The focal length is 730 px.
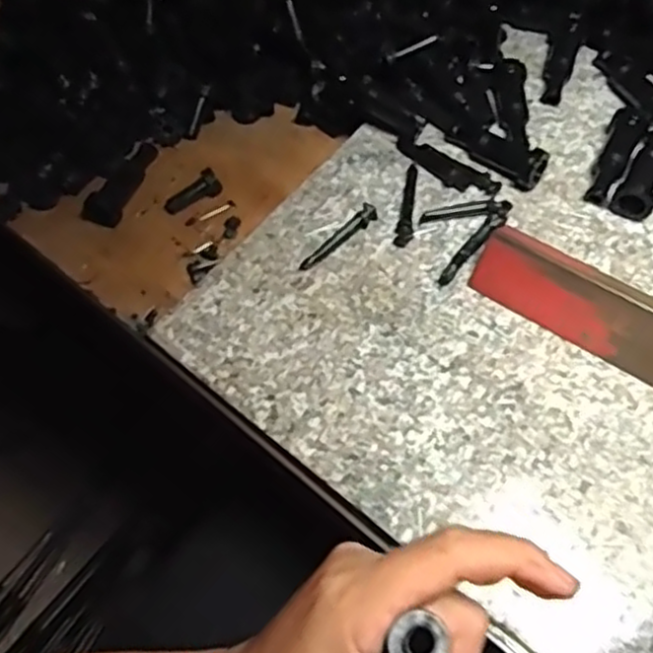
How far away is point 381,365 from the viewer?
0.400 meters

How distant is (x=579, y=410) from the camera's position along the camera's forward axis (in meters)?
0.381

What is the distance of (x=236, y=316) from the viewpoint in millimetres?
422

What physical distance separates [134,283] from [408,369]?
0.608 feet

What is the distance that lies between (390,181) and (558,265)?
123 millimetres

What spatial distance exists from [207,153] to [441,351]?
0.229 meters

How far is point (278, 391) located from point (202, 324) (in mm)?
62

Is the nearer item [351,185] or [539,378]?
[539,378]

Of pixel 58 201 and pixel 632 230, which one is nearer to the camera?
pixel 632 230

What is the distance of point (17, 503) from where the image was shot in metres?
1.254

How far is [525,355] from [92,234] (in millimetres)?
290

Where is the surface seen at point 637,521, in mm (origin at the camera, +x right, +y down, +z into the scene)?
(146, 90, 355)

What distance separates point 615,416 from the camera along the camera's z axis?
14.91 inches

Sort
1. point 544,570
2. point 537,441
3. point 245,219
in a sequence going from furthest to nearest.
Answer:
point 245,219 > point 537,441 > point 544,570

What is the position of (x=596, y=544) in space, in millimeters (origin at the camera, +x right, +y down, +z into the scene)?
(125, 99, 351)

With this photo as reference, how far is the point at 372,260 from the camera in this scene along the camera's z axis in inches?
17.03

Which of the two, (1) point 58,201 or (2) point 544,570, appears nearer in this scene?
(2) point 544,570

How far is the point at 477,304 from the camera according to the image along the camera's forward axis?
1.356ft

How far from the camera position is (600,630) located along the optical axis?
1.099 ft

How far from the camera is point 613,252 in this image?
424 millimetres

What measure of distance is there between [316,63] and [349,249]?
6.11 inches

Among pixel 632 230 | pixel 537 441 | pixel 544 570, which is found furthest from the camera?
pixel 632 230

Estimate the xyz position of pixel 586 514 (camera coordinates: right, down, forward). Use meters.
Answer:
(0.123, 0.087, 0.358)
